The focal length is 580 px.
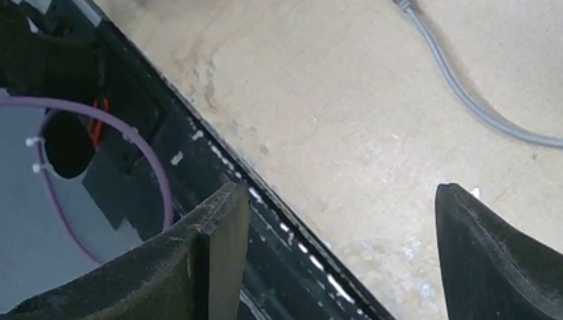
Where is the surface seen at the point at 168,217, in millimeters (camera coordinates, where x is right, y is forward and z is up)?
(-88, 476, -45)

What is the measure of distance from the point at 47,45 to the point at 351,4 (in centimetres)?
24.5

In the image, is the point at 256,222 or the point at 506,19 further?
the point at 256,222

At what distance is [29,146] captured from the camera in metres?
0.612

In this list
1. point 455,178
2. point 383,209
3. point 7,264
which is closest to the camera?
point 455,178

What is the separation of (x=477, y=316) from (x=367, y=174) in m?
0.280

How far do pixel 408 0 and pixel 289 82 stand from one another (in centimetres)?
10.7

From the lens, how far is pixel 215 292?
11.4cm

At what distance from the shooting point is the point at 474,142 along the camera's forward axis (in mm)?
333

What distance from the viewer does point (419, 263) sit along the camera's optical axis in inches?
14.00

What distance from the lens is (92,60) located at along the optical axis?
51.3cm

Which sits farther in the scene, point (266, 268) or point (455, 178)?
point (266, 268)

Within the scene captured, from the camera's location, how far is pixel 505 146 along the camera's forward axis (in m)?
0.321

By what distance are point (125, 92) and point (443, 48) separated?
0.289 m

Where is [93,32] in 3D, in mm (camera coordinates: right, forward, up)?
(-173, 552, 119)

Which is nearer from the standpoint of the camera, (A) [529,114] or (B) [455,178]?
(A) [529,114]

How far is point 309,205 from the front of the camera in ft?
1.338

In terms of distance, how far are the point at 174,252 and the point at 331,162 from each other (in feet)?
0.991

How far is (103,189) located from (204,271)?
17.96 inches

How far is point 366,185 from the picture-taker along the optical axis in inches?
14.92

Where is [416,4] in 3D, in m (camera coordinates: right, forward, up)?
(0.087, 0.357, 0.099)

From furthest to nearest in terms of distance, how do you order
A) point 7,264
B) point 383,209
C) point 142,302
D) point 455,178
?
point 7,264, point 383,209, point 455,178, point 142,302

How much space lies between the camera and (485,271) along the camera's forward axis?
0.311ft
